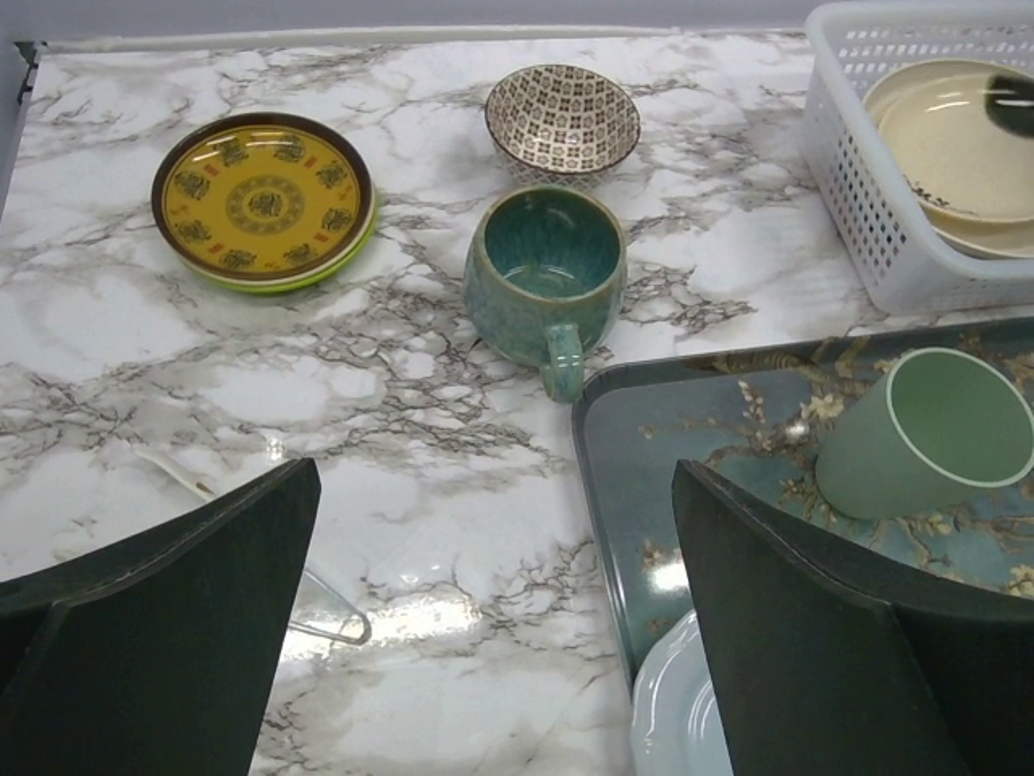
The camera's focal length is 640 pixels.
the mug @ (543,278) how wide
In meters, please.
0.100 m
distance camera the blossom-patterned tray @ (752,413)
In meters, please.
0.433 m
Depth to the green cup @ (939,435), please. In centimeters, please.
36.9 cm
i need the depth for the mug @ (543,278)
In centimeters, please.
46.1 cm
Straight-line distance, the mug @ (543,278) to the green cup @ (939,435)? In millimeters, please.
271 mm
